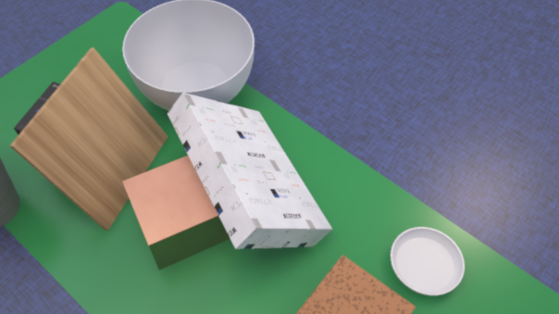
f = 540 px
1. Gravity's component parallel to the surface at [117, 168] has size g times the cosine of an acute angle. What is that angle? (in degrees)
29°.
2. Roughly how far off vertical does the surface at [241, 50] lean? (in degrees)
24°.
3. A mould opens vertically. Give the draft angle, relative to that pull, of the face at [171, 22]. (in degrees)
12°.
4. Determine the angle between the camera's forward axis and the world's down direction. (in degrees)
34°.
